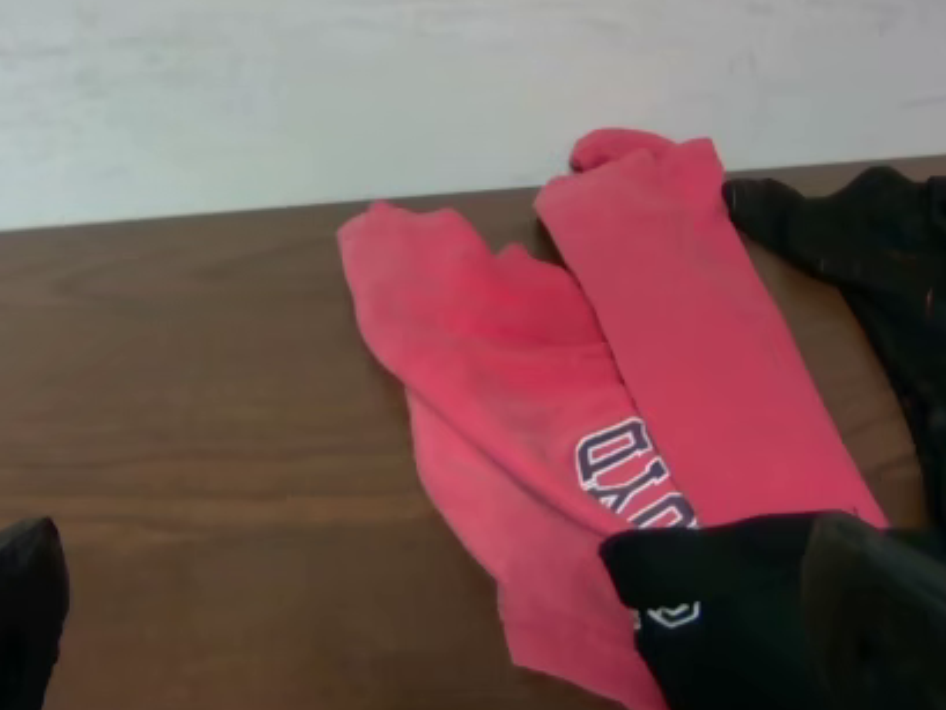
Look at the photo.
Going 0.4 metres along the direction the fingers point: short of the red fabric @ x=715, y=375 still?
no
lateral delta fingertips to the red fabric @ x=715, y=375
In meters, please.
0.138 right
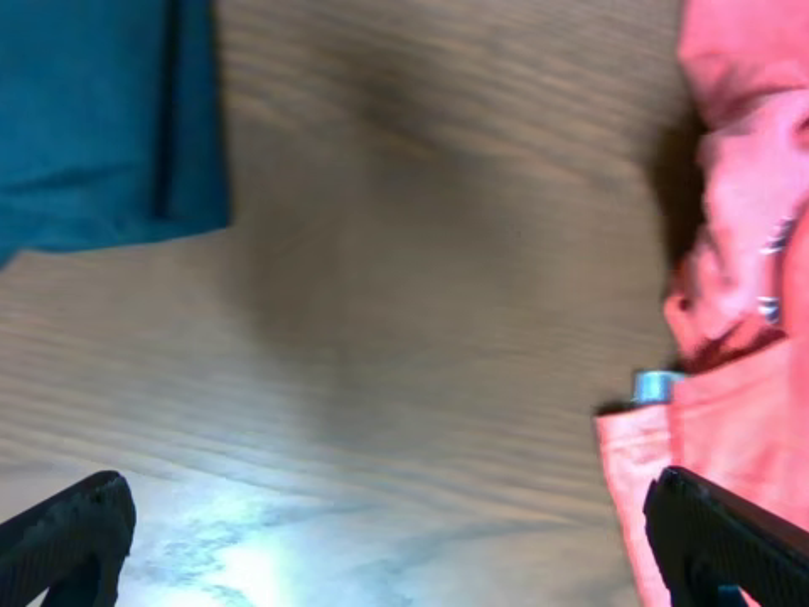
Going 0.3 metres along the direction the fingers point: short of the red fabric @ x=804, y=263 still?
no
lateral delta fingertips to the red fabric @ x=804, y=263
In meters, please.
0.243 right
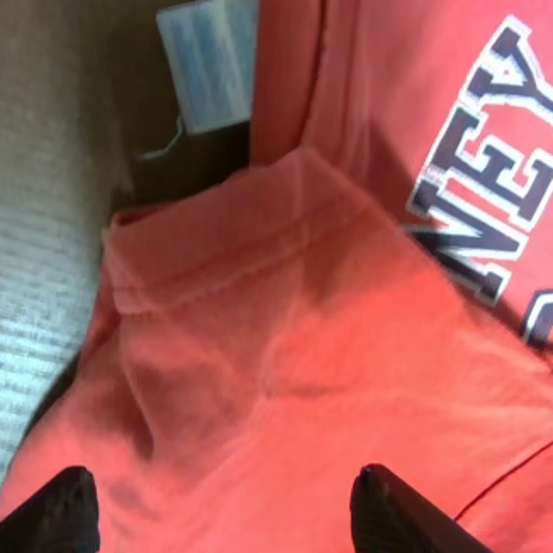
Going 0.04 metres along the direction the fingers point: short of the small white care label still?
yes
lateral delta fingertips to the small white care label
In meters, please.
0.004 left
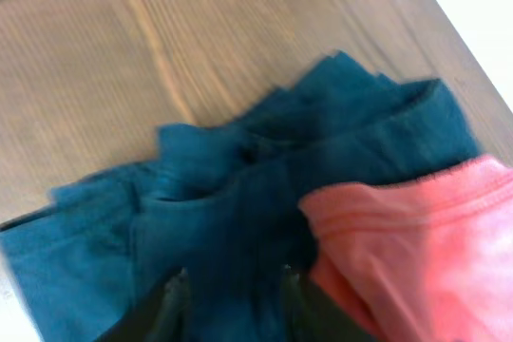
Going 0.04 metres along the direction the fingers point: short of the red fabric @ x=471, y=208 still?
yes
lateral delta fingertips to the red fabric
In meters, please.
0.118 right
